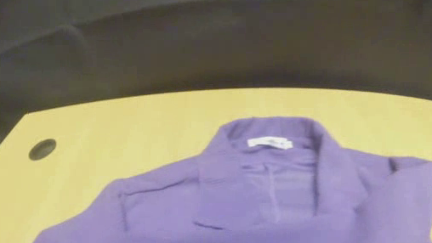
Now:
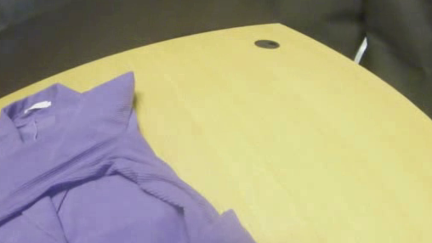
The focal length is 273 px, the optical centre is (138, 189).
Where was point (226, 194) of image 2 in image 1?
out of view
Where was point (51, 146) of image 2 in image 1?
out of view
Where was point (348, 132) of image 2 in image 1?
out of view
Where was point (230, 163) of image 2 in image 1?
out of view
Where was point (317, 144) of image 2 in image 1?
out of view
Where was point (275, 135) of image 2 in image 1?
out of view
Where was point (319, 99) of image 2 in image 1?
out of view
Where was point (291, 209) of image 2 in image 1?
out of view
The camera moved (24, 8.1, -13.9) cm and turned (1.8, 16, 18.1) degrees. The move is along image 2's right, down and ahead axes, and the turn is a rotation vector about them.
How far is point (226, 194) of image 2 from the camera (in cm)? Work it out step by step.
Same point in image 1: out of view, so can't triangulate
Depth by eye: about 26.0 cm
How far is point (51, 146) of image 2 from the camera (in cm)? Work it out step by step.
Same point in image 1: out of view, so can't triangulate
Depth by eye: about 35.0 cm
